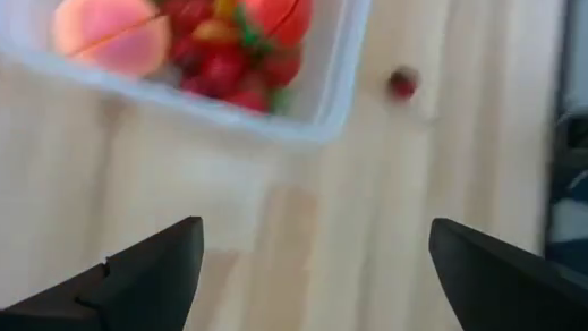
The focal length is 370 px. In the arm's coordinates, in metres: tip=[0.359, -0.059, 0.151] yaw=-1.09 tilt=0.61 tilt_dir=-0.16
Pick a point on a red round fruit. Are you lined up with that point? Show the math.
Red round fruit: at (248, 99)
Spot straight below the gripper: (218, 223)
Error right in the image ≈ 0.009 m
Error up in the image ≈ 0.073 m
Image right, in the arm's axes = (cos(yaw), sin(yaw)) = (cos(-1.09), sin(-1.09)) = (0.462, -0.887)
Image up, in the arm's axes = (-sin(yaw), cos(yaw)) = (0.887, 0.462)
Move = error right · image right + error up · image up = 0.009 · (0.462, -0.887) + 0.073 · (0.887, 0.462) = (0.069, 0.026) m
New position = tip + move = (0.359, -0.059) + (0.069, 0.026) = (0.428, -0.033) m
Length of the move = √(0.069² + 0.026²) = 0.074 m
Lined up (within 0.02 m)? 0.074 ≥ 0.02, so no
